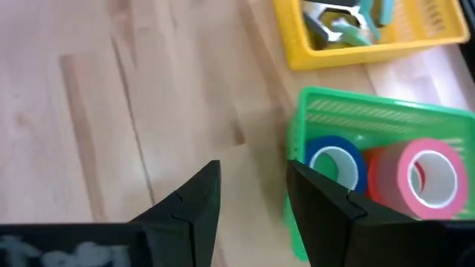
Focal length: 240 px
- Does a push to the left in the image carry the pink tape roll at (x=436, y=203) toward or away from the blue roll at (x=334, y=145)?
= toward
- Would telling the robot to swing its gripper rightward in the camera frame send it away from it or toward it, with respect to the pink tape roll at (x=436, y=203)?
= toward it
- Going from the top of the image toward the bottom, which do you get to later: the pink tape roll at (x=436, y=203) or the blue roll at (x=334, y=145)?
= the pink tape roll
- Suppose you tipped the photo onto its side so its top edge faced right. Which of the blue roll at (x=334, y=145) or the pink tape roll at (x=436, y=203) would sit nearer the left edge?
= the pink tape roll
